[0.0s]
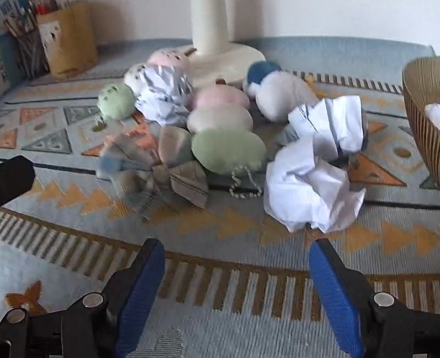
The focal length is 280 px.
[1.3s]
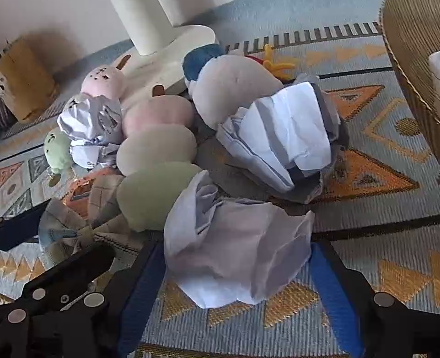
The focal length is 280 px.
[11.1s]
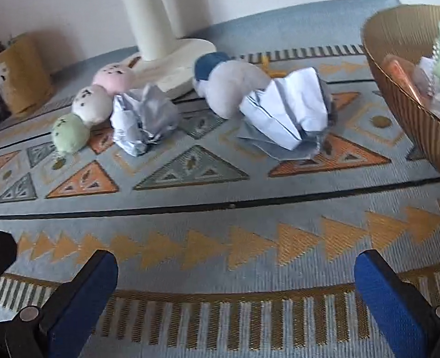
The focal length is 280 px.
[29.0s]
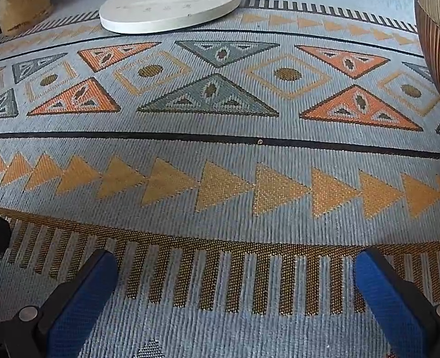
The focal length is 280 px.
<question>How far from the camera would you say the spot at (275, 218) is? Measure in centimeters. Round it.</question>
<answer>12</answer>
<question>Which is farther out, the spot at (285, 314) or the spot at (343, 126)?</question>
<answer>spot at (343, 126)</answer>
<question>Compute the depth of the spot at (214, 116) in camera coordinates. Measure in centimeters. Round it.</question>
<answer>16</answer>
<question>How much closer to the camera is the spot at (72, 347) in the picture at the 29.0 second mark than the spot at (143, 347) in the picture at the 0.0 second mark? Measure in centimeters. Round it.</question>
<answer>6</answer>
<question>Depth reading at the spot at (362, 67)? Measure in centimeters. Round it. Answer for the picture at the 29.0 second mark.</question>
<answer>19</answer>
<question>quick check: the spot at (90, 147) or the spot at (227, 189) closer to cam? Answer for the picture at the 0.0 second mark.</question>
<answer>spot at (227, 189)</answer>
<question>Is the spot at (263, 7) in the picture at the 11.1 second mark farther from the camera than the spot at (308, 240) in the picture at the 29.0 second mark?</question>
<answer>Yes.</answer>
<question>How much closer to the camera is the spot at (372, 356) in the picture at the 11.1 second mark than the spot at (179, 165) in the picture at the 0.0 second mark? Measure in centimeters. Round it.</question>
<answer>10</answer>
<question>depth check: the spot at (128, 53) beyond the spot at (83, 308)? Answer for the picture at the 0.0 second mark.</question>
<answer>Yes.</answer>
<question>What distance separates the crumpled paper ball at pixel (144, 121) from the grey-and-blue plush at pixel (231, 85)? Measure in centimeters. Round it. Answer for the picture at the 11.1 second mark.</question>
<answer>7</answer>
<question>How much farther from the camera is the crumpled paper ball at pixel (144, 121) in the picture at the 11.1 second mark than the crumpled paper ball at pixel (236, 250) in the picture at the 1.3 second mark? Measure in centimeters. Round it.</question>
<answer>11</answer>
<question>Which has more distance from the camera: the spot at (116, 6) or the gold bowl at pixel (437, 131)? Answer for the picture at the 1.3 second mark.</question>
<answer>spot at (116, 6)</answer>
